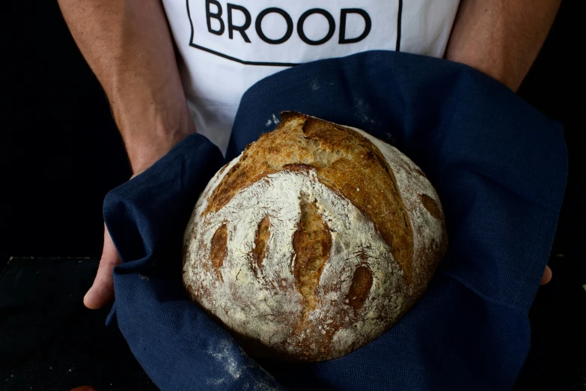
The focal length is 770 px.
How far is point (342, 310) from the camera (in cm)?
64.6
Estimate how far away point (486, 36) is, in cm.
79.4
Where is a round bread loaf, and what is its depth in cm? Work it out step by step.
Position in the image: (313, 240)
Edges: (188, 291), (435, 192)
Size in the image = sqrt((435 - 188)^2 + (291 - 192)^2) = 266 px
True size ≈ 22.8 cm
Depth = focal length * true size / size in the image = 770 * 22.8 / 266 = 66.0 cm
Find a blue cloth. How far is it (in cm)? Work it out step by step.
Position in the image: (467, 178)
Edges: (119, 294), (564, 178)
Size in the image = sqrt((564 - 119)^2 + (294 - 178)^2) = 460 px
True size ≈ 41.7 cm
Depth = focal length * true size / size in the image = 770 * 41.7 / 460 = 69.8 cm
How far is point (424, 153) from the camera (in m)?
0.77
